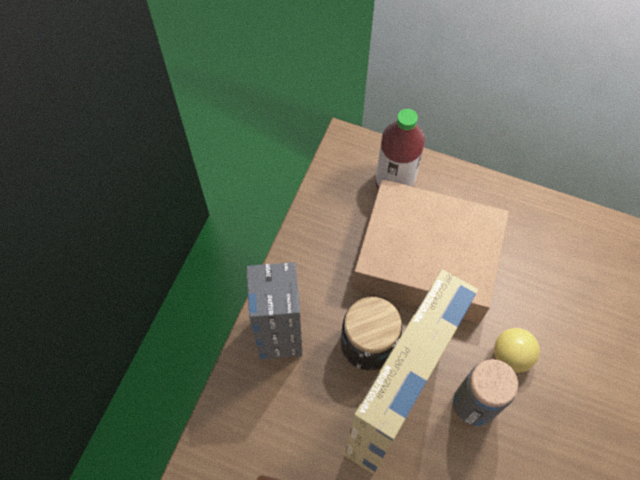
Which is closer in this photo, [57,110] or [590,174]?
[57,110]

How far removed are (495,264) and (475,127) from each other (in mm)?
564

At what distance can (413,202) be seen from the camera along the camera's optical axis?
1.116 m

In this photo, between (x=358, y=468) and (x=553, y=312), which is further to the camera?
(x=553, y=312)

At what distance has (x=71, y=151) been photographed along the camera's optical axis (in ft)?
3.750

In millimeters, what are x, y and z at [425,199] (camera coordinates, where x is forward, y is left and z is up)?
(1118, -172, 66)

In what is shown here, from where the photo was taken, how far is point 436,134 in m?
1.621

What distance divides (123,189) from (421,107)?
68.0 centimetres

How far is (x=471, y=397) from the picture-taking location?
936 millimetres

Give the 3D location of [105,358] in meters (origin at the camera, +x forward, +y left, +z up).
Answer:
(1.572, 0.491, -0.271)

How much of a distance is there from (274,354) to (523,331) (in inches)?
14.94

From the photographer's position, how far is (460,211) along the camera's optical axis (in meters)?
1.109

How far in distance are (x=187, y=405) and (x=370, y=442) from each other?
0.962 metres

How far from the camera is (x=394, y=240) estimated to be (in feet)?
3.560

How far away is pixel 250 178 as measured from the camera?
1978 mm

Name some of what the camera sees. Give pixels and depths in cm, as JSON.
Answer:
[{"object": "jar", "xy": [485, 392], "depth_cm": 91.9}]

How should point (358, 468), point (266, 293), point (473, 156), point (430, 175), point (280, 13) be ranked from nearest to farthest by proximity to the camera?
point (266, 293) → point (358, 468) → point (430, 175) → point (473, 156) → point (280, 13)

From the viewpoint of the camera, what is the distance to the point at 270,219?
1920 millimetres
